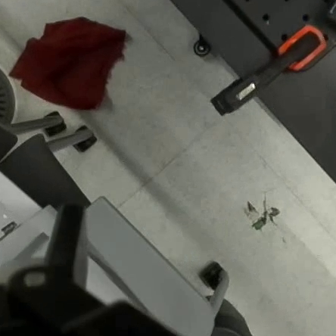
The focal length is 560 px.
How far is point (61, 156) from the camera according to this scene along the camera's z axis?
1367 millimetres

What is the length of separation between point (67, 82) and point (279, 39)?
0.866 metres

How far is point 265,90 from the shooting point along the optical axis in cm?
54.6

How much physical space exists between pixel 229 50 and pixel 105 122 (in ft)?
2.745

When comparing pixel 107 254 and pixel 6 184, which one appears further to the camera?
pixel 6 184

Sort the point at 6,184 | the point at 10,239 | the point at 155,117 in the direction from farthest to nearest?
the point at 155,117, the point at 6,184, the point at 10,239

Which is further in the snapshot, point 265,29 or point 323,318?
point 323,318

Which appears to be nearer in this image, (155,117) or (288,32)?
(288,32)

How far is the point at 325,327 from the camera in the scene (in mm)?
1362

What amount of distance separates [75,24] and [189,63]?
284 mm

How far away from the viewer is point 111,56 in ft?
4.305

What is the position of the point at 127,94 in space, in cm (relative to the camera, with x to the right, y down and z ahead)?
(-9.9, -17.8, 133.3)

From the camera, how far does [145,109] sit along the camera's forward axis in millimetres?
1333

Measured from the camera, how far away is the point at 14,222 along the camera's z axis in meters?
0.720

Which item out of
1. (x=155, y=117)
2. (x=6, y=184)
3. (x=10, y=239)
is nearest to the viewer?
(x=10, y=239)

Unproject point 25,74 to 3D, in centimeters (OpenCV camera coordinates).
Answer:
(-34.4, -22.5, 131.7)

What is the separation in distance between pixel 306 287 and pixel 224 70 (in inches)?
21.71

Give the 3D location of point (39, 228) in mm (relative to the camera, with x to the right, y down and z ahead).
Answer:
(-173, 82, 740)

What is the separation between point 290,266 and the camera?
1.346 meters

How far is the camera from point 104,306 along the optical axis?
0.323ft

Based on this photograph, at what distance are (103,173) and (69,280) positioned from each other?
1263mm

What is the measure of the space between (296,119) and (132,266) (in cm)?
26.2

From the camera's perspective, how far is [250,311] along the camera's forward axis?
1382mm
